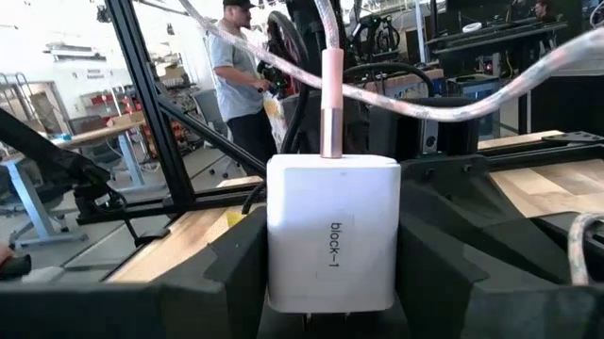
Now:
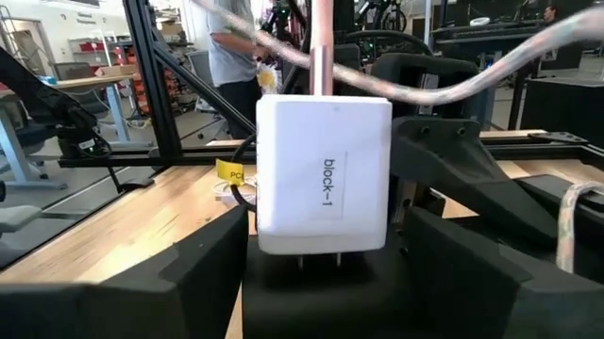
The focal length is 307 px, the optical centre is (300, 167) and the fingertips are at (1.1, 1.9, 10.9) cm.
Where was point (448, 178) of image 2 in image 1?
[459, 222]
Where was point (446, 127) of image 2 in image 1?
[452, 165]
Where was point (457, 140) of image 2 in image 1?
[464, 177]
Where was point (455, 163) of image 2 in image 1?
[464, 201]
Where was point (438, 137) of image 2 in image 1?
[444, 177]
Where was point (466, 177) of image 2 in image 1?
[478, 219]
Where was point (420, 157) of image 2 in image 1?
[427, 201]
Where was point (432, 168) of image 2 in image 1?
[441, 212]
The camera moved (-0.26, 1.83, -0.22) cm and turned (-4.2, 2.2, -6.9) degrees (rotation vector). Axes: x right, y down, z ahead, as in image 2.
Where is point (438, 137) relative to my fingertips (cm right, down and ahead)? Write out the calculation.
Same point in image 1: (444, 177)
Lens distortion: small
Without the rotation = (444, 177) rotated by (4.2, -2.2, 6.9) degrees = (429, 171)
Disparity in y = 171 − 137 = 34 px
Pixels from centre = 171 − 167 = 4 px
Depth = (focal length × move down − pixels from centre × move ahead) / disparity = (307 × 1.83 − 4 × (-0.22)) / 34 = (561.81 − (-0.88)) / 34 = 562.69 / 34 = 16.5 cm
Right of the camera = (x − centre x) × depth / focal length = (438 − 300) × 16.5 / 307 = 7.4 cm
Down from the camera = (y − centre y) × depth / focal length = (137 − 167) × 16.5 / 307 = -1.6 cm
Offset = (right, down, depth) − fingertips = (7.4, -1.6, 16.5) − (1.1, 1.9, 10.9) = (6.3, -3.5, 5.6) cm
Between the fingers? no
